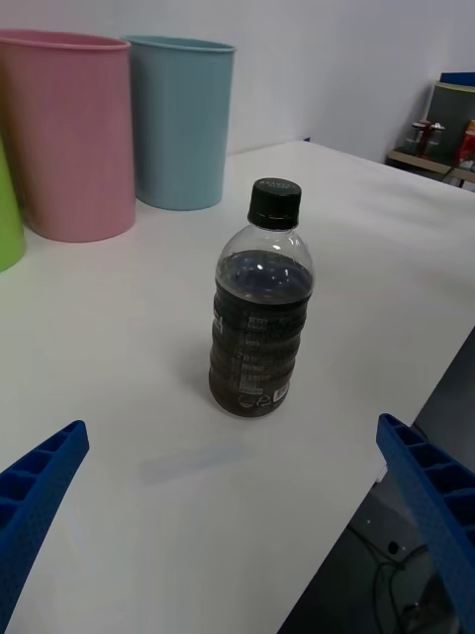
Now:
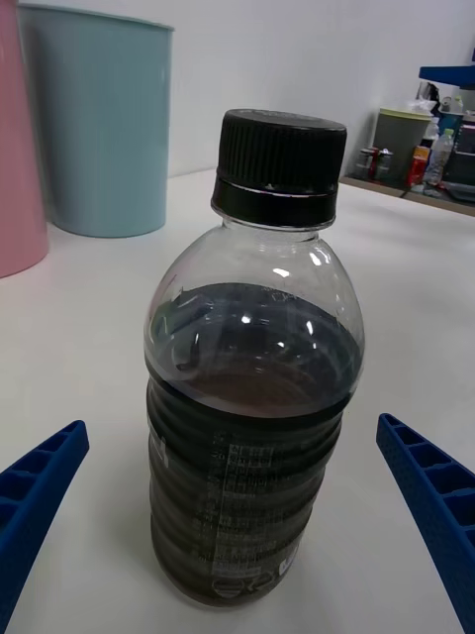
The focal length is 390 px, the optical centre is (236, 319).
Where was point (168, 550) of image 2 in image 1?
[218, 381]
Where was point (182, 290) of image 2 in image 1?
[233, 252]
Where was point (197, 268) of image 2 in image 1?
[241, 243]
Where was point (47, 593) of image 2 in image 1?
[158, 400]
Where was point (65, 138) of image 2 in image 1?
[152, 134]
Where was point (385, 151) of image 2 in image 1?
[437, 125]
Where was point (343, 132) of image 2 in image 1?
[298, 194]
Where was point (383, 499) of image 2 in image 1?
[343, 384]
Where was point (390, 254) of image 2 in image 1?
[402, 232]
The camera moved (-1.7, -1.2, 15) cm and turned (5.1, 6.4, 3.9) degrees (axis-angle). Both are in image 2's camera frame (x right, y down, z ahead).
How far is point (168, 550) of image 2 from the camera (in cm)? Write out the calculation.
Match in image 1: (218, 381)
Lens distortion: small
Corrected for the turn = (218, 381) rotated by (-5.1, -6.4, -3.9) degrees = (179, 421)
Shift in y = 421 - 550 = -129 px
Pixels from centre = 421 - 319 = 102 px
Depth = (focal length × move down - pixels from centre × move ahead) / shift = (390 × (-1.2) - 102 × 15) / (-129) = (-468 - 1530) / (-129) = -1998 / (-129) = 15.5 cm
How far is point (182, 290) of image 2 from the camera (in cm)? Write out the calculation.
Match in image 1: (233, 252)
Lens distortion: small
Corrected for the turn = (233, 252) rotated by (-5.1, -6.4, -3.9) degrees = (186, 289)
Shift in x = 186 - 182 = 4 px, too small to triangulate
Depth by eye ≈ 10.5 cm
